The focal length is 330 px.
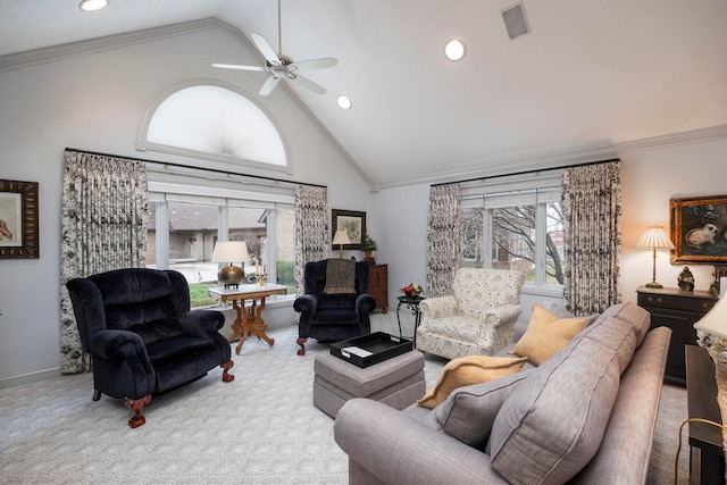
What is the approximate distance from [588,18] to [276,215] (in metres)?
4.36

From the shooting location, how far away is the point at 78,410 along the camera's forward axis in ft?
8.72

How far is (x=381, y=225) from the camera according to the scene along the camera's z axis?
646cm

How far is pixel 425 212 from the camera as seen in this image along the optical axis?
19.0 feet

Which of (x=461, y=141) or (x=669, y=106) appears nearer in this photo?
(x=669, y=106)

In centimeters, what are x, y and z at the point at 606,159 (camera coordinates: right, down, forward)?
(290, -99, 395)

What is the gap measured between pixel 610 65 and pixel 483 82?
1157 millimetres

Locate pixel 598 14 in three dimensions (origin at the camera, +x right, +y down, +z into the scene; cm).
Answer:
(195, -190, 275)

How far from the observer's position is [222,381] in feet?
10.5

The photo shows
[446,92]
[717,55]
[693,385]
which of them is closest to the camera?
[693,385]

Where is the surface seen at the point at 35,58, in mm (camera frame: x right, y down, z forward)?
(-3105, -1743, 3131)

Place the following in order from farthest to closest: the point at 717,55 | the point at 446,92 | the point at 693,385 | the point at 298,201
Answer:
the point at 298,201 > the point at 446,92 > the point at 717,55 > the point at 693,385

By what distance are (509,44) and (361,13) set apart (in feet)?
5.13

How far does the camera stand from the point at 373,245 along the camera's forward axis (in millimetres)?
6133

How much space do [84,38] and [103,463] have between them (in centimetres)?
381

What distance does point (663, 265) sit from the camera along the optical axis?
3.63 metres

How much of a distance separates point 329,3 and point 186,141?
2.40m

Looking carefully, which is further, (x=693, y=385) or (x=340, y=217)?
(x=340, y=217)

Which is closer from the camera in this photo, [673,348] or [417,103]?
[673,348]

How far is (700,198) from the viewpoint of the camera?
3389 mm

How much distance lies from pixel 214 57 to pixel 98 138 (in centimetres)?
178

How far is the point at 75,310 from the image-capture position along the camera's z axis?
271 centimetres

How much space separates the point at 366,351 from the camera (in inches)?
102
